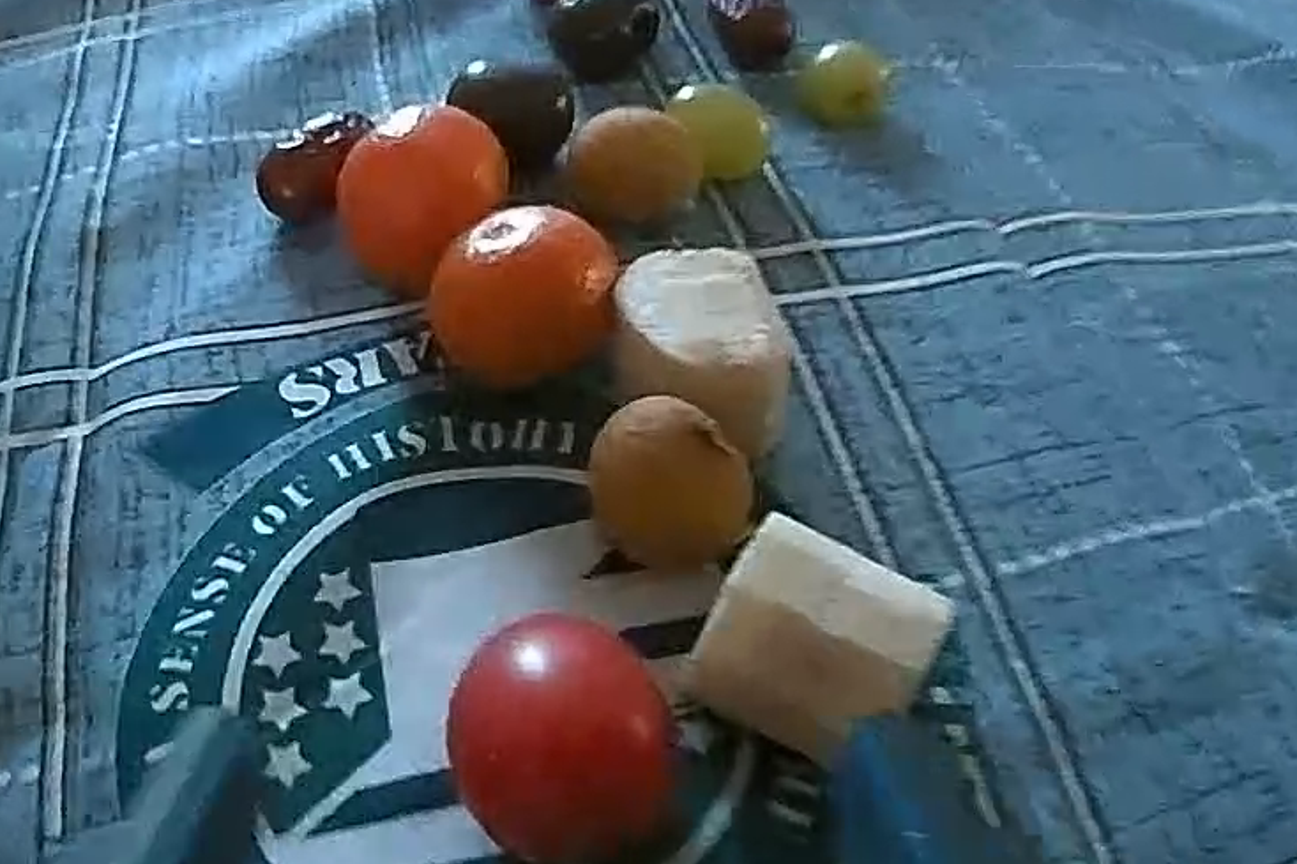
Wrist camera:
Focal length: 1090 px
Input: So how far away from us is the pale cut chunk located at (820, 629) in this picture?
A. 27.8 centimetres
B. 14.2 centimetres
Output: B
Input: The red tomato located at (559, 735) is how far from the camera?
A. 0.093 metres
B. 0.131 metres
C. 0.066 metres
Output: B
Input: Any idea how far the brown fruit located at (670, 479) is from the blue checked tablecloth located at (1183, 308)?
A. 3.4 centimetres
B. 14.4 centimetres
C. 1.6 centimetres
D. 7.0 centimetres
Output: B
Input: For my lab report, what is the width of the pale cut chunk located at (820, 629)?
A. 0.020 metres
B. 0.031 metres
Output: B
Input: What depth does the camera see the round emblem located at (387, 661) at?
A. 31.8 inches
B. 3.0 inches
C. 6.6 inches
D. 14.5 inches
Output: C
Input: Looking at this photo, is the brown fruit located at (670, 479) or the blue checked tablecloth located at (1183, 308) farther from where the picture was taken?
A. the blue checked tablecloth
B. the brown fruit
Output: A
